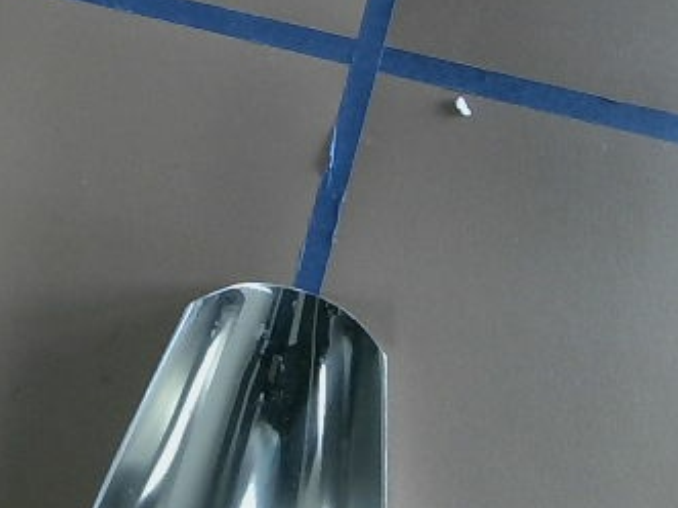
How far does the surface at (445, 39) lie from the point of view of this shot (centimeters)?
Estimated at 34.5 centimeters.

From where this photo was taken, how far away is the surface at (375, 21) (centimeters)?
About 34.5 centimeters.

For this image, determine the depth of the surface at (134, 85). [centimeters]
The depth is 34.4 centimeters.

Need depth of the surface at (443, 150) from the camera. [centimeters]
Around 34.4 centimeters.

